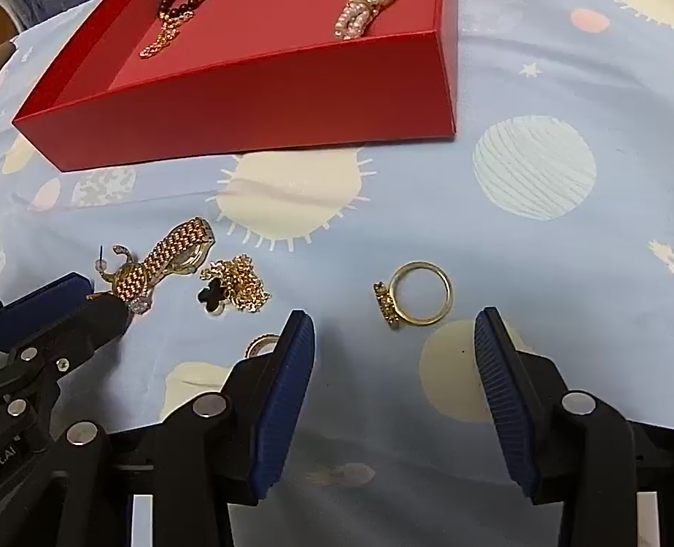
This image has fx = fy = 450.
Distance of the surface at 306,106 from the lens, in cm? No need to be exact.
It's about 16 centimetres away.
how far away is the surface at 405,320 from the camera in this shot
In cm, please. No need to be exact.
The surface at 405,320 sits about 14 centimetres away.
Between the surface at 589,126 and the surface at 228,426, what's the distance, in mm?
Estimated: 159 millimetres.
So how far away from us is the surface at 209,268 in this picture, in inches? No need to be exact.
Around 7 inches.
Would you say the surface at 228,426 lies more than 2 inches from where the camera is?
yes
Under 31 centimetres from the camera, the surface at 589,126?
yes
